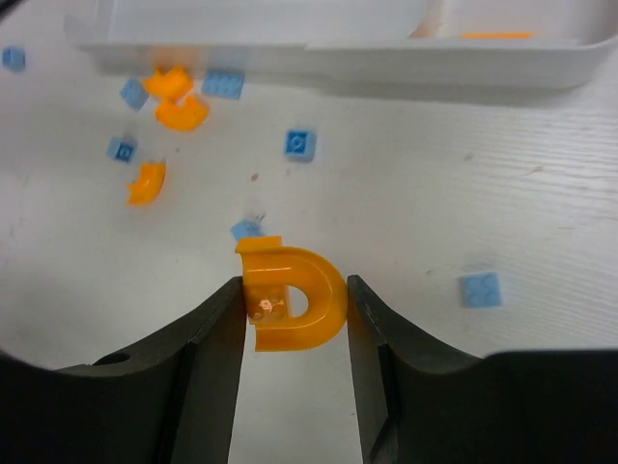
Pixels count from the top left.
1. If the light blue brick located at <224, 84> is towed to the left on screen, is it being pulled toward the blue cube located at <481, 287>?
No
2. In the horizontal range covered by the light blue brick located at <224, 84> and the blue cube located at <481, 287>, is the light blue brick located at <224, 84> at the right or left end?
Left
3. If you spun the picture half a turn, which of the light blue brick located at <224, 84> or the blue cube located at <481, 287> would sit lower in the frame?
The light blue brick
